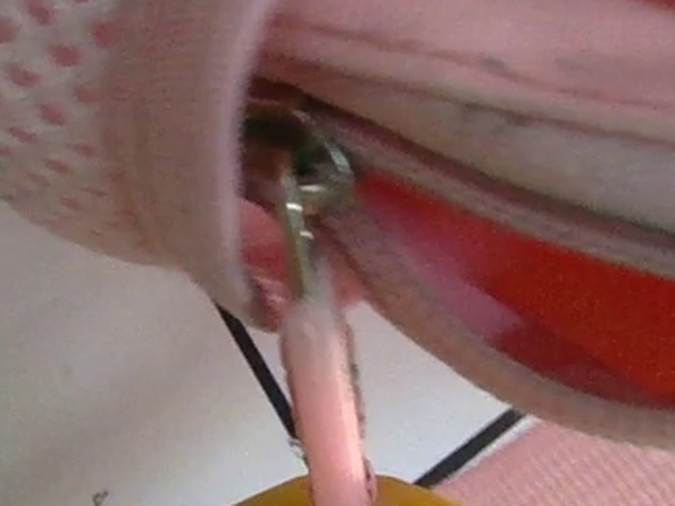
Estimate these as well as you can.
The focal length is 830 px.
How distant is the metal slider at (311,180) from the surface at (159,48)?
~16 mm
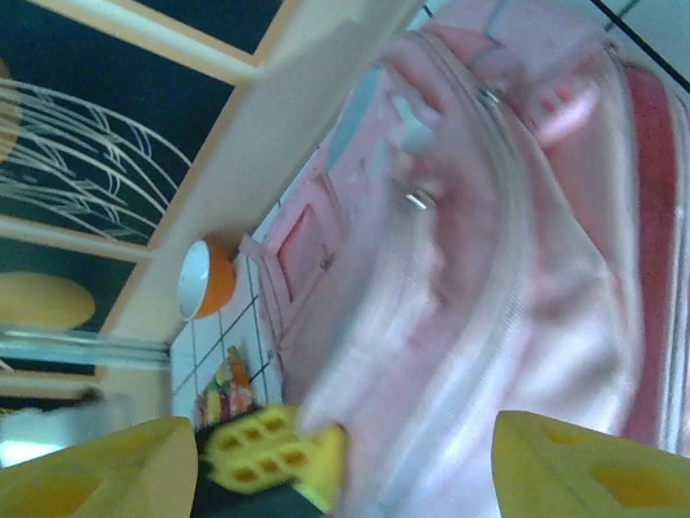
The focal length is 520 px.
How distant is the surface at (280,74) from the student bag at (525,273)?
~461 mm
